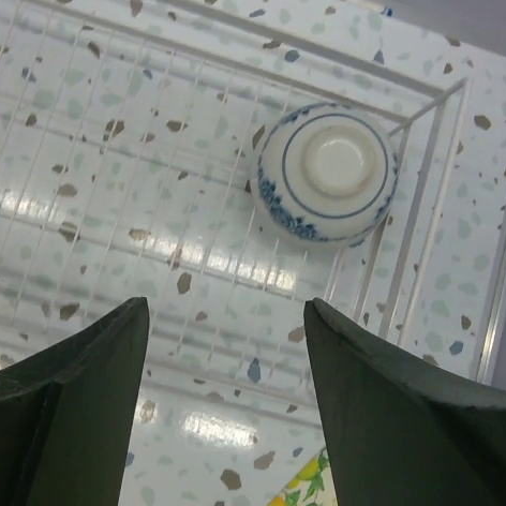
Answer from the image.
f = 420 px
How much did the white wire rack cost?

Can't tell from the photo.

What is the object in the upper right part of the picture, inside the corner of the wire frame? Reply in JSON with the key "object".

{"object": "upside-down bowl"}

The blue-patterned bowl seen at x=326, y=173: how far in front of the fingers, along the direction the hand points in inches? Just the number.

5.8

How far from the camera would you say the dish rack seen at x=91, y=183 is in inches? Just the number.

15.2

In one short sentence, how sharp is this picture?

The picture is somewhat soft and grainy.

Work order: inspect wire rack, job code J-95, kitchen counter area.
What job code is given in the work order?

J-95

